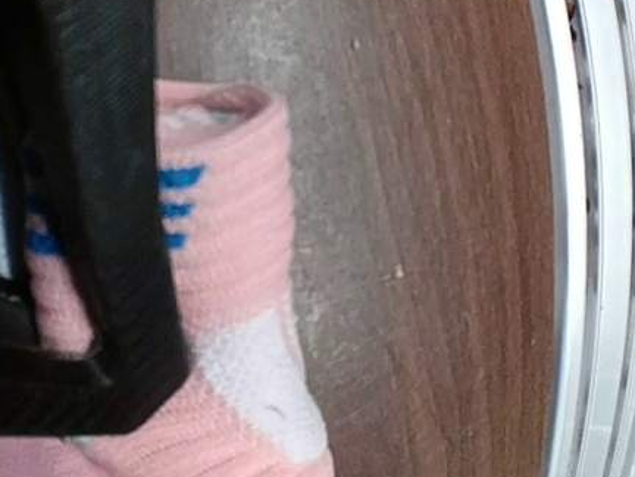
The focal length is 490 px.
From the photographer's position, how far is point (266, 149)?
66mm

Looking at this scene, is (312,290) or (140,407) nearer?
(140,407)

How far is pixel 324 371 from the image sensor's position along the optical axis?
0.351 feet

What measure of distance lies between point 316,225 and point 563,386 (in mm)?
111

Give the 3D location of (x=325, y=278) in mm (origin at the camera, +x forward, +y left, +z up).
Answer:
(103, -2, -8)

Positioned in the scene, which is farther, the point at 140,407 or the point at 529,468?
the point at 529,468

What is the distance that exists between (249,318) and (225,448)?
20mm

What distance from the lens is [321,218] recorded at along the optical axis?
101 mm

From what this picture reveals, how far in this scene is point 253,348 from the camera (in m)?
0.069

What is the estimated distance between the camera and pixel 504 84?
0.117 m

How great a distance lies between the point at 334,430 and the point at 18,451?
7.1 centimetres

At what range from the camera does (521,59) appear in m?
0.118

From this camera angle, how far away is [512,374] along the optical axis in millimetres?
136

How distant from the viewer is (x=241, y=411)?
69 mm

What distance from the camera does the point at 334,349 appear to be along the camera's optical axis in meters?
0.107

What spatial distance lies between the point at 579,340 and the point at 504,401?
37mm

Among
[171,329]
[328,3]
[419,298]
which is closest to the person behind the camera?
[171,329]

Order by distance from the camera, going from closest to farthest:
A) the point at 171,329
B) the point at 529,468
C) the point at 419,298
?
1. the point at 171,329
2. the point at 419,298
3. the point at 529,468

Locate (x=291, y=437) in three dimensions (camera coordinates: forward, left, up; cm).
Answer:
(7.4, 0.4, -3.2)

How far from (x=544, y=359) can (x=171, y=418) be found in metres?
0.121

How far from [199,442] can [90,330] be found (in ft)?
0.078

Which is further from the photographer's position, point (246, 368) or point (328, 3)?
point (328, 3)

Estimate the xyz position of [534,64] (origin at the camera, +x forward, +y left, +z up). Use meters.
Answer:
(0.121, -0.059, 0.047)
